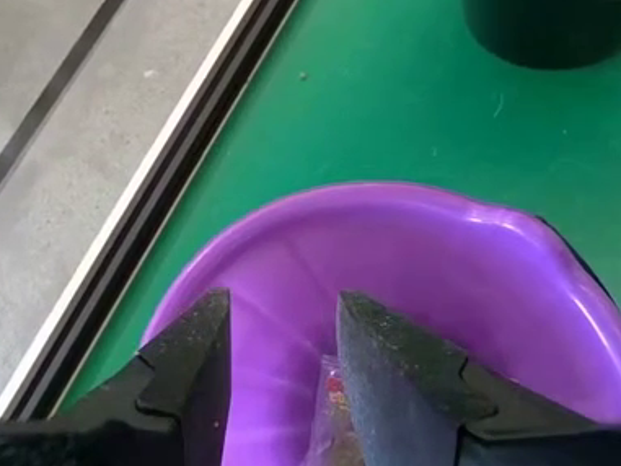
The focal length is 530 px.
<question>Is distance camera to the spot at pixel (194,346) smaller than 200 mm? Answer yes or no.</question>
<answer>yes</answer>
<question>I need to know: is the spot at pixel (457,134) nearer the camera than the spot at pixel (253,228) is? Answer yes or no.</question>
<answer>no</answer>
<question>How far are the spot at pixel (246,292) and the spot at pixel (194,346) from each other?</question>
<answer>147 mm</answer>
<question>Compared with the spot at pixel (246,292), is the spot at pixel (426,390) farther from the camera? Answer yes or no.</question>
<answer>no</answer>
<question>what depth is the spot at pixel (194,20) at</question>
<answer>1470 mm</answer>
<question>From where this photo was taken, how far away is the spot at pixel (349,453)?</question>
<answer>271 mm</answer>
